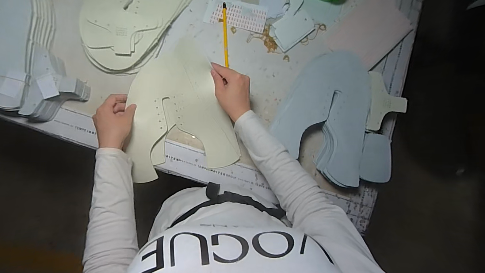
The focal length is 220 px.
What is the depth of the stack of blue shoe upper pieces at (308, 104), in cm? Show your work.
Opposite edges: (340, 50), (341, 187)
True size ≈ 32.0 cm
Size in the image = sqrt((341 - 340)^2 + (187 - 50)^2) = 137 px
Depth = focal length * true size / size in the image = 220 * 32.0 / 137 = 51.4 cm
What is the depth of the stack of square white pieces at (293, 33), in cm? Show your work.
Opposite edges: (275, 41), (310, 16)
True size ≈ 10.5 cm
Size in the image = sqrt((310 - 275)^2 + (41 - 16)^2) = 43 px
Depth = focal length * true size / size in the image = 220 * 10.5 / 43 = 53.7 cm
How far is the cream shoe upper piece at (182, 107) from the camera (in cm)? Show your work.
Opposite edges: (191, 39), (135, 182)
True size ≈ 34.2 cm
Size in the image = sqrt((191 - 135)^2 + (182 - 39)^2) = 154 px
Depth = focal length * true size / size in the image = 220 * 34.2 / 154 = 48.9 cm
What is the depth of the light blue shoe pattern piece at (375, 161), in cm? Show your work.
Opposite edges: (378, 133), (374, 182)
True size ≈ 10.8 cm
Size in the image = sqrt((378 - 374)^2 + (182 - 133)^2) = 49 px
Depth = focal length * true size / size in the image = 220 * 10.8 / 49 = 48.5 cm
